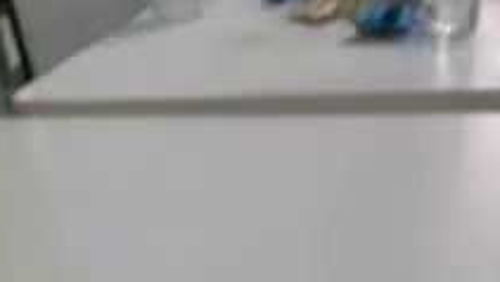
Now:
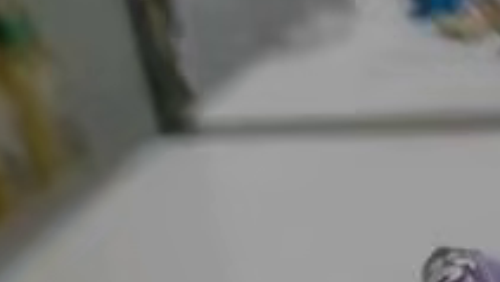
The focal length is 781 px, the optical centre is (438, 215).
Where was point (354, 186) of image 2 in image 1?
[169, 166]
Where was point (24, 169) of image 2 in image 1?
out of view
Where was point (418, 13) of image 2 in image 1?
out of view
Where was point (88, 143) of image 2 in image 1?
out of view
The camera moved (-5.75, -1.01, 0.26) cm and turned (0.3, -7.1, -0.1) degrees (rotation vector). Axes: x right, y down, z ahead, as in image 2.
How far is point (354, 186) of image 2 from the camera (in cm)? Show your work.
In image 1: (169, 166)
Lens distortion: small
With the camera's turn undone = (169, 166) rotated by (-0.3, 7.1, 0.1) degrees = (273, 171)
Parallax in x = 273 - 354 = -81 px
Pixels from centre = 273 - 438 = -165 px
Depth = (focal length * move right - pixels from centre * move ahead) / parallax = (781 * (-5.75) - (-165) * 0.26) / (-81) = (-4490.75 - (-42.9)) / (-81) = -4447.85 / (-81) = 54.9 cm
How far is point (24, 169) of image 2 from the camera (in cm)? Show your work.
In image 1: out of view, so can't triangulate
Depth by eye ~ 69.0 cm
